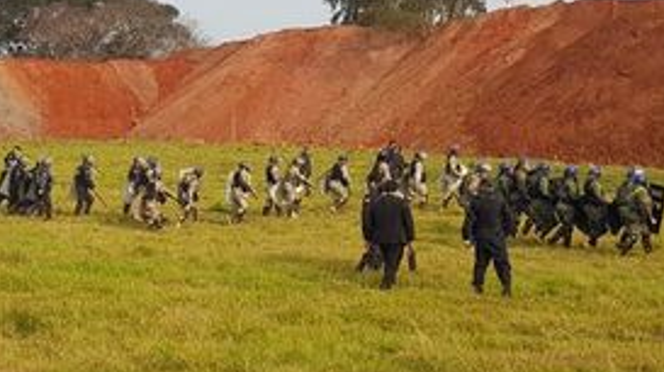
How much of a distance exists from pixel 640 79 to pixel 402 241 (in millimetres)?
39043

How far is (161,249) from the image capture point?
20880mm

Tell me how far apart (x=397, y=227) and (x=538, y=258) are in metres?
5.27

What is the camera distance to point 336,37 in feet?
235

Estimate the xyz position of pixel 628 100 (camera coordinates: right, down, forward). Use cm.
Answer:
(1288, -374, 5265)

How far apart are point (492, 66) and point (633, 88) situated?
8.24 metres

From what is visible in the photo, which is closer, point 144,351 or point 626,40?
point 144,351

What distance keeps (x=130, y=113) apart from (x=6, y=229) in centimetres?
4858

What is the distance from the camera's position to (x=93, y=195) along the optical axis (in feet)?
94.1

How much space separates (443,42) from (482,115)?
433 inches

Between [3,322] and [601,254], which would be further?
[601,254]

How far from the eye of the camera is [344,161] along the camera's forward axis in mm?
30414

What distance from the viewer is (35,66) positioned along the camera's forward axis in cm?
7216

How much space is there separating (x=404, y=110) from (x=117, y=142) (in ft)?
47.0

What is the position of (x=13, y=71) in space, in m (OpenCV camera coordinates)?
(-19.66, -7.05, 70.81)

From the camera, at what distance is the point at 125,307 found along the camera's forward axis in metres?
14.9

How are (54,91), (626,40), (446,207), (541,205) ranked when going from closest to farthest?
(541,205), (446,207), (626,40), (54,91)

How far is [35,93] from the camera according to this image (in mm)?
69589

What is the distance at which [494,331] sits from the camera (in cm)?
1449

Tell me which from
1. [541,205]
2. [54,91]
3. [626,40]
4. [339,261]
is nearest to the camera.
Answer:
[339,261]

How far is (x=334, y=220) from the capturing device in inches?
1091

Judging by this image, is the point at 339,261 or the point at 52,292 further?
the point at 339,261

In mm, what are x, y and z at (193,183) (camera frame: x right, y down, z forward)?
(-3136, -52, 26378)
